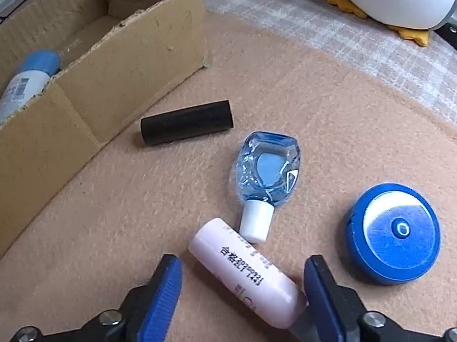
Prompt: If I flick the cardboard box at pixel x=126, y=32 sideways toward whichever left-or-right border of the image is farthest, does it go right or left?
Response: right

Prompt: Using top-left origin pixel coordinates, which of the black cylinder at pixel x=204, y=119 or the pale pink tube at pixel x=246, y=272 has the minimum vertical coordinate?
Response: the black cylinder

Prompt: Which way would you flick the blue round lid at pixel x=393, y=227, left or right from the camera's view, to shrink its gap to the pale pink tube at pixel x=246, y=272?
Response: left

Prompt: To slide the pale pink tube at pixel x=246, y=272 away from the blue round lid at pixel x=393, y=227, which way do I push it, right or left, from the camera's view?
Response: left

